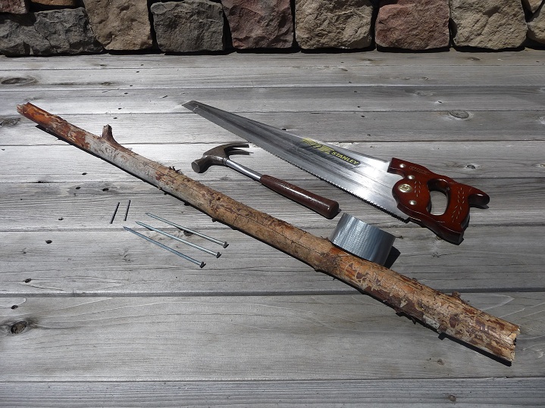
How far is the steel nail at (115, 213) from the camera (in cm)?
81.1
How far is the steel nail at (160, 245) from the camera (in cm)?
74.5
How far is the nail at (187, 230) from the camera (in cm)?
77.6
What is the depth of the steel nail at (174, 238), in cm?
75.8
